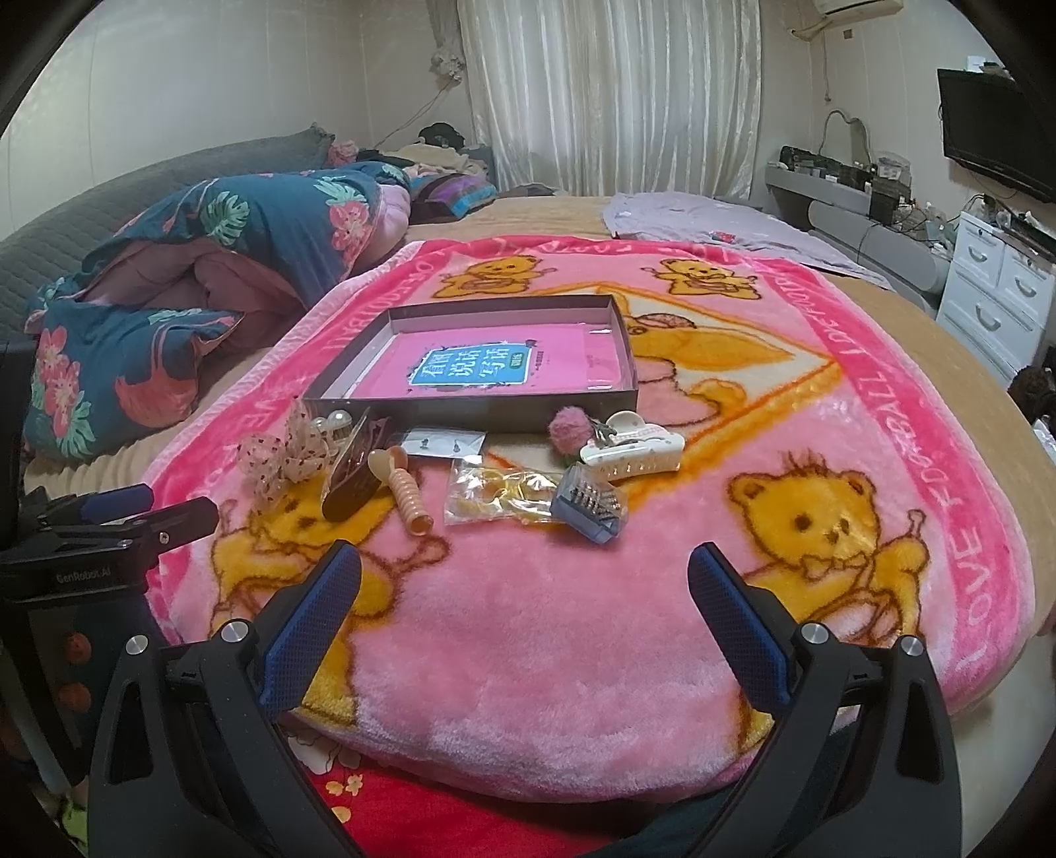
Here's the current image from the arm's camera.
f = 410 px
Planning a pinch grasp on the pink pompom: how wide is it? 0.030 m
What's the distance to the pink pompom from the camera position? 0.287 m
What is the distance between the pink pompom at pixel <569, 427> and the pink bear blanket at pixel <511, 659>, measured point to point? 0.162 m
